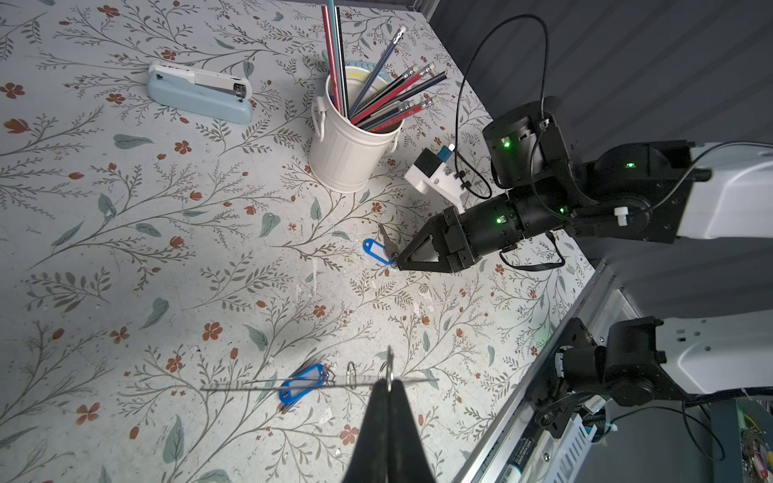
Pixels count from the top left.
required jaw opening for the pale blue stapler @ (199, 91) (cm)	5
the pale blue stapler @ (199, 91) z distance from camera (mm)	315
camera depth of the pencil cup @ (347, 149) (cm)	31
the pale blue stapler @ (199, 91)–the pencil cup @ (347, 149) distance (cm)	18
